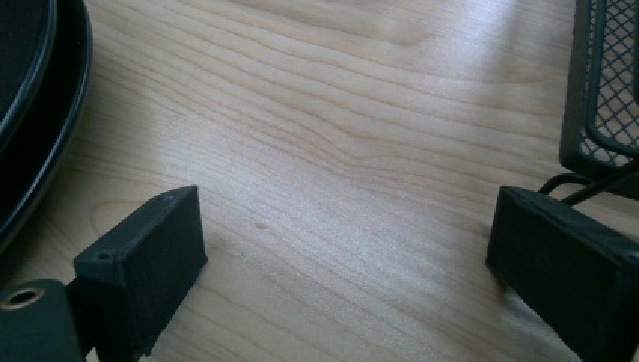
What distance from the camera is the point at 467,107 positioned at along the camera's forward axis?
125 mm

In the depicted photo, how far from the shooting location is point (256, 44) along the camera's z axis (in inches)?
5.60

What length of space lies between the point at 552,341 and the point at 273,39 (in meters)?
0.145

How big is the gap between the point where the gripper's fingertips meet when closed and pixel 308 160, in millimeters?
19

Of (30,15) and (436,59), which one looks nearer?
(30,15)

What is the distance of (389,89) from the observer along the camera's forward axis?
5.10 inches

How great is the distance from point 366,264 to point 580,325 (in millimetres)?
51

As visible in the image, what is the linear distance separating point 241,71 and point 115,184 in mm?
64

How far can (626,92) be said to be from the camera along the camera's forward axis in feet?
0.418

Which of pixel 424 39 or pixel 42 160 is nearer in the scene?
pixel 42 160

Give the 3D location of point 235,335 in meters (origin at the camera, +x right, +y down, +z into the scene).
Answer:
(-0.022, 0.042, 0.089)

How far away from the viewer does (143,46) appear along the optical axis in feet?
0.467

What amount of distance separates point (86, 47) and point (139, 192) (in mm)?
47

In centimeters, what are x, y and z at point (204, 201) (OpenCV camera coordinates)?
(-3.8, 0.7, 10.8)

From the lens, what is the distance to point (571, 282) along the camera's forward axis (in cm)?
6.3

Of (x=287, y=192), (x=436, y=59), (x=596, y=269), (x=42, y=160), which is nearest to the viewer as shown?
(x=596, y=269)

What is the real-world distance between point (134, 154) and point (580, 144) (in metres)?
0.134

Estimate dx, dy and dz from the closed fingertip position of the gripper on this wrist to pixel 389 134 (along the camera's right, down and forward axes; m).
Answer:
(0.017, -0.023, 0.007)

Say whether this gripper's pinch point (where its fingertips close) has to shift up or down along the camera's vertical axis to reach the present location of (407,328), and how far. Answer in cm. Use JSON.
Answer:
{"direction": "down", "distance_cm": 3.4}

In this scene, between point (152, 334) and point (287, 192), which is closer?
point (152, 334)

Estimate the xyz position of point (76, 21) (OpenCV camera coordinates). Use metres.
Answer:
(-0.077, -0.051, 0.103)

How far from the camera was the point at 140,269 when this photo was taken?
0.199 ft

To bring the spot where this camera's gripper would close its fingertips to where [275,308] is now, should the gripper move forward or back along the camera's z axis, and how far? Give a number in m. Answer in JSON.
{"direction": "back", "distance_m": 0.020}

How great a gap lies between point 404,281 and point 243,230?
0.168ft

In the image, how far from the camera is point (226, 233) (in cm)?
10.3

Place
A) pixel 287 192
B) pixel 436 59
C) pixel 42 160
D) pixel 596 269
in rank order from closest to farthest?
pixel 596 269, pixel 42 160, pixel 287 192, pixel 436 59

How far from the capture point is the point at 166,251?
0.070m
